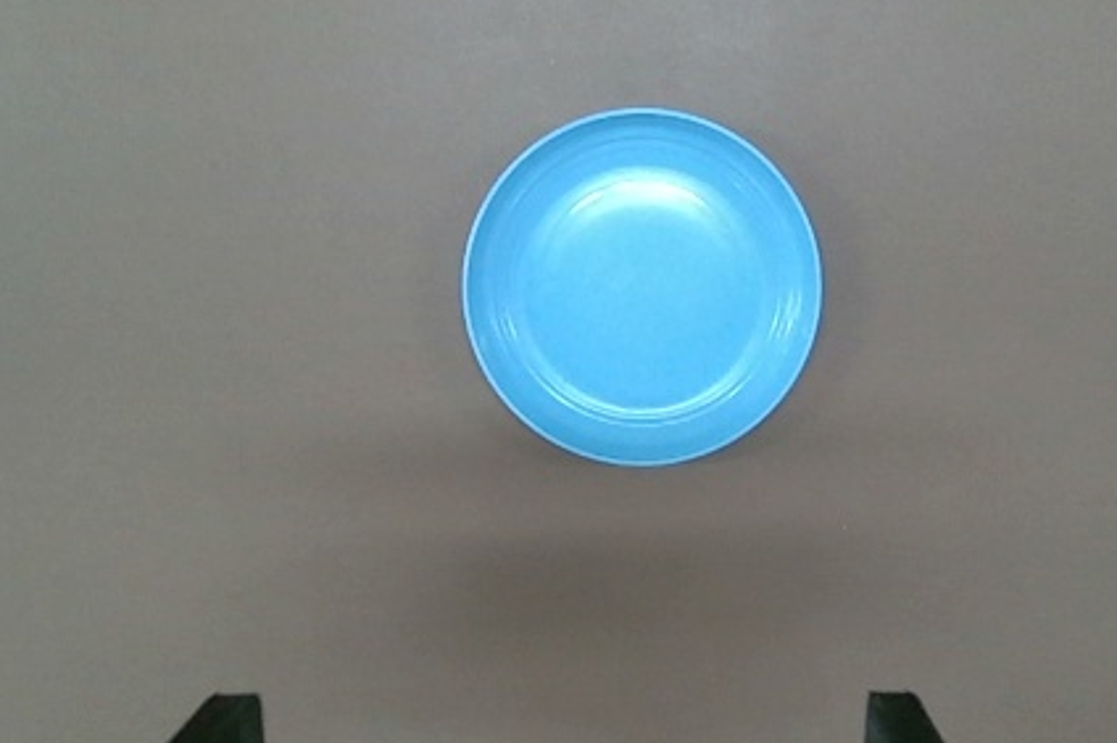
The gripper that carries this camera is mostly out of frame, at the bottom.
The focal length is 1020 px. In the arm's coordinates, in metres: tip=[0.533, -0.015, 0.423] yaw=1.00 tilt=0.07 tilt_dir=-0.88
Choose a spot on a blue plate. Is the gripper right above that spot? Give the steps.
Blue plate: at (638, 280)
Where the gripper would land: (631, 322)
Gap right in the image ≈ 0.005 m
Gap up in the image ≈ 0.024 m
Image right, in the arm's axes = (cos(yaw), sin(yaw)) = (cos(1.00), sin(1.00)) = (0.540, 0.841)
Image up, in the arm's axes = (-sin(yaw), cos(yaw)) = (-0.841, 0.540)
Move = gap right × image right + gap up × image up = 0.005 × (0.540, 0.841) + 0.024 × (-0.841, 0.540) = (-0.017, 0.017) m
Goal = tip + move = (0.533, -0.015) + (-0.017, 0.017) = (0.516, 0.002) m
Length of the move = √((-0.017)² + 0.017²) = 0.024 m
Lined up (within 0.02 m)? 0.024 ≥ 0.02, so no
